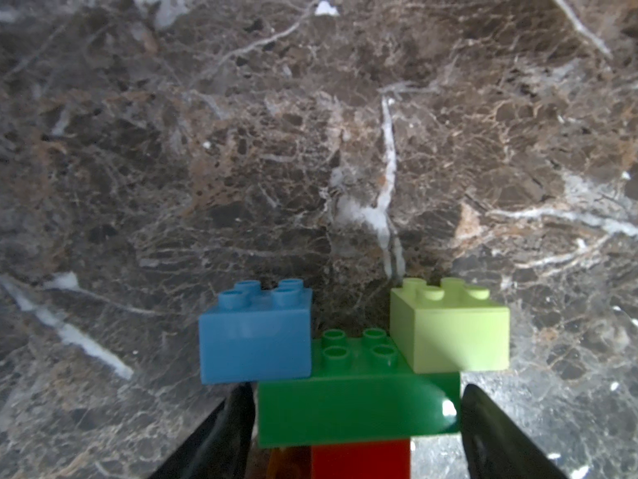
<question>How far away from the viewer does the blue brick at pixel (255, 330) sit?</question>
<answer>7.9 cm</answer>
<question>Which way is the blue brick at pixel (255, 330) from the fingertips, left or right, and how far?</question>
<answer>2.8 cm to the left</answer>
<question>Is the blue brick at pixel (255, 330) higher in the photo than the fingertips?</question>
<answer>Yes</answer>
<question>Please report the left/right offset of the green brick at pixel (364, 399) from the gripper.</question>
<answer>0.4 cm to the right</answer>
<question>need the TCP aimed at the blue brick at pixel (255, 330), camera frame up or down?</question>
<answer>Up</answer>
